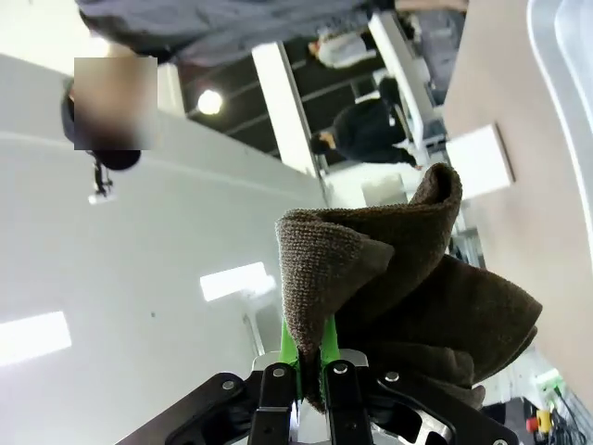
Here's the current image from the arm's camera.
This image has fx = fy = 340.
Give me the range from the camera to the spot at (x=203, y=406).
It's roughly 0.09m from the lens.
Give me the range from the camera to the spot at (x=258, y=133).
It's roughly 6.37m from the lens.
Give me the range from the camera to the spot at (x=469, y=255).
It's roughly 2.08m from the lens.
